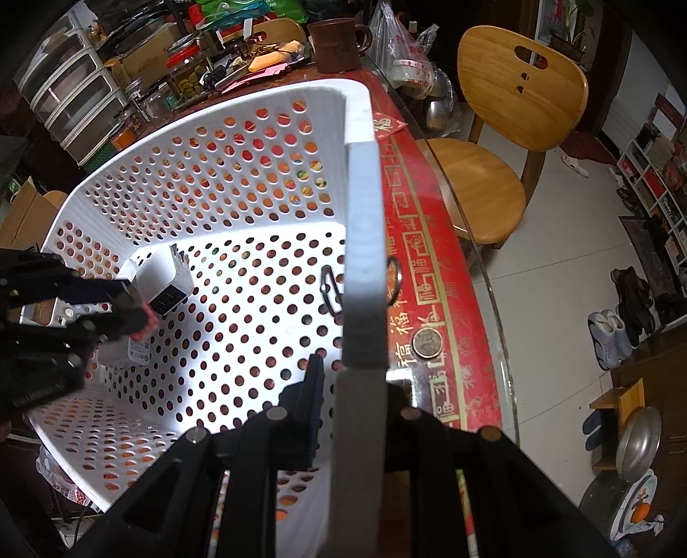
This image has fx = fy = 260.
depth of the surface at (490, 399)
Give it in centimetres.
15.4 centimetres
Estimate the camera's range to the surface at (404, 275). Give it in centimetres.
20.1 centimetres
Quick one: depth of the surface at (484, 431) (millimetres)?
68 millimetres
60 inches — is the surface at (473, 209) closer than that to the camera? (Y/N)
Y
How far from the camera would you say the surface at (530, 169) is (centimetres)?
64.3 centimetres
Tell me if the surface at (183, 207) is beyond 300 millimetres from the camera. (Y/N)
N
